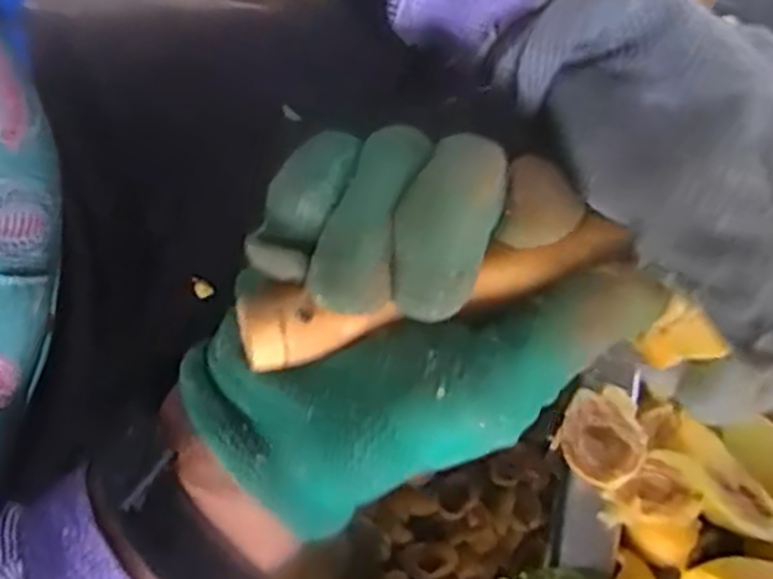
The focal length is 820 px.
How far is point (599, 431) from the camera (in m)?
0.292
